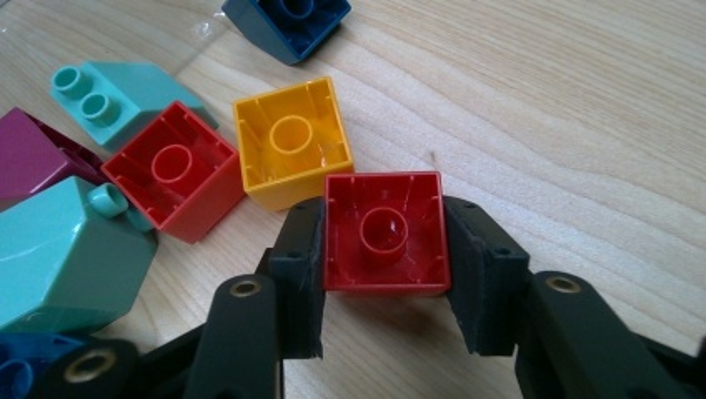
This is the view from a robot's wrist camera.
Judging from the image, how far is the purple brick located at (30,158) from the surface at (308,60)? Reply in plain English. Approximately 0.096m.
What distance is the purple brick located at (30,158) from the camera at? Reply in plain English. Roughly 0.103m from the viewpoint.
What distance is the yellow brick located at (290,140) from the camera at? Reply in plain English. 0.111m from the camera.
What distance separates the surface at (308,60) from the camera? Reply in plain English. 0.144m.
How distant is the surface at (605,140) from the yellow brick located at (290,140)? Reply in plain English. 0.104m
